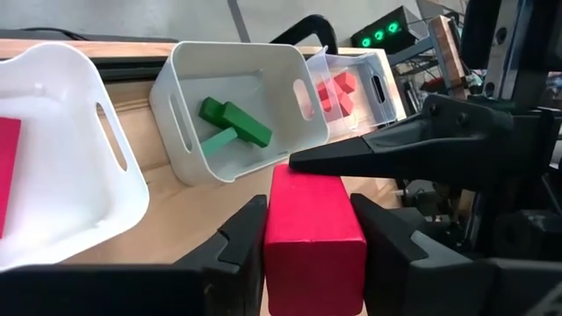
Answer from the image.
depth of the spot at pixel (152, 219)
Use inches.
11.3 in.
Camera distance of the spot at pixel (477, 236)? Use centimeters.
13.9 cm.
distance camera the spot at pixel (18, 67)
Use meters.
0.198 m.
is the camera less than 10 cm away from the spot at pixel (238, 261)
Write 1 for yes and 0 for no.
1
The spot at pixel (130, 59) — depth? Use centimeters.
28.8 cm.
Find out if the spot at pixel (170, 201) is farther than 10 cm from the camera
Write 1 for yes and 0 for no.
1
